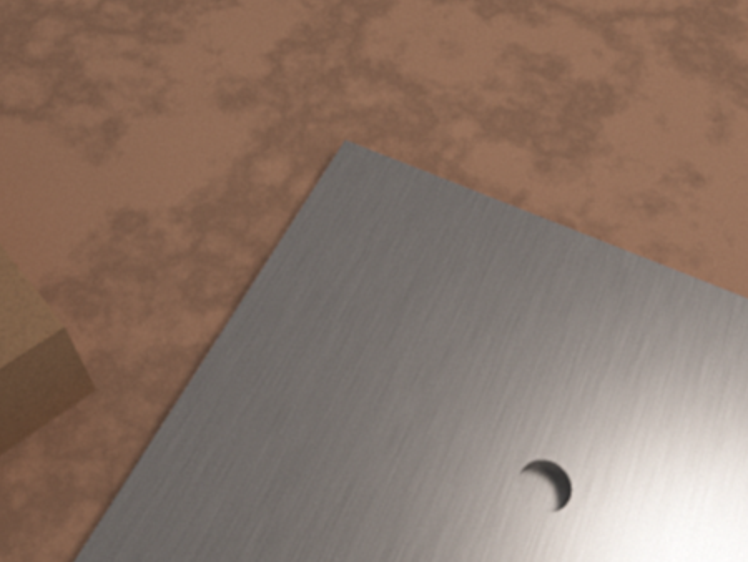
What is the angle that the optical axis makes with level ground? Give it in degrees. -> Roughly 59°
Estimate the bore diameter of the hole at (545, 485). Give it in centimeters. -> Roughly 1.4 centimetres
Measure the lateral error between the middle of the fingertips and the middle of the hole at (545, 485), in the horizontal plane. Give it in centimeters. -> Roughly 4.5 centimetres
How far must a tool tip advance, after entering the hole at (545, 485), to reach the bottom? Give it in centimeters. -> Roughly 0.6 centimetres
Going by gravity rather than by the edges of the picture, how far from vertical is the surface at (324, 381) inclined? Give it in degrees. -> Roughly 90°
